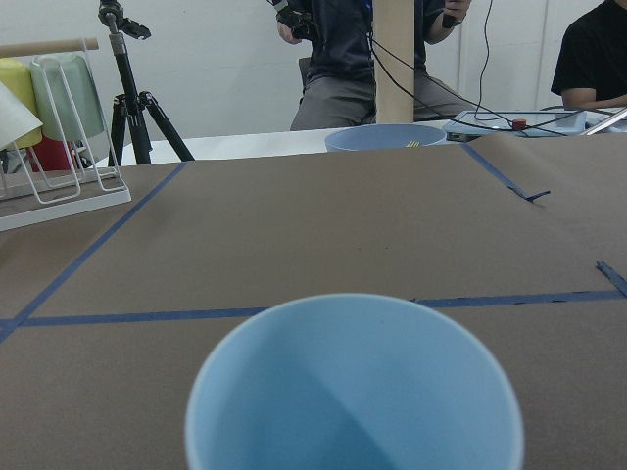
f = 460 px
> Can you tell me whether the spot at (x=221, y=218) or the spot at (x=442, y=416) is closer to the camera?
spot at (x=442, y=416)
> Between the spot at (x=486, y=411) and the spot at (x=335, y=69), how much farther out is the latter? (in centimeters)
141.9
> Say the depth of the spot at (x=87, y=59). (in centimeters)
50.6
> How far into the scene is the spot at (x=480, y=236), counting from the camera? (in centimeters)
37.4
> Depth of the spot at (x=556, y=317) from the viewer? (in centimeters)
26.8
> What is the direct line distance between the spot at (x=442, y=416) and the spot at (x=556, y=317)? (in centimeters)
15.0
